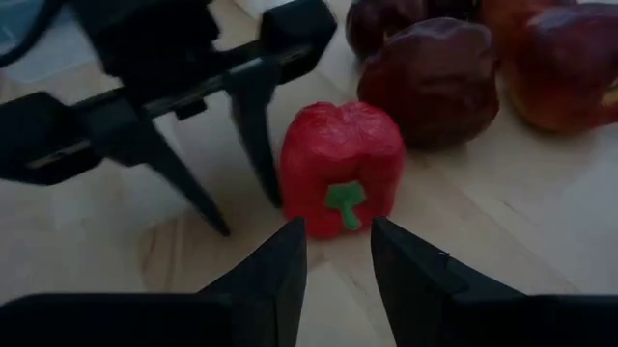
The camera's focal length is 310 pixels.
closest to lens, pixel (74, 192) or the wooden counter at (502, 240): The wooden counter at (502, 240)
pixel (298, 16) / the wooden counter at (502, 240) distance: 0.161 m
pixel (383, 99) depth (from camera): 0.188 m
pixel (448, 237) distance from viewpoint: 0.169 m
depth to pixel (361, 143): 0.138 m
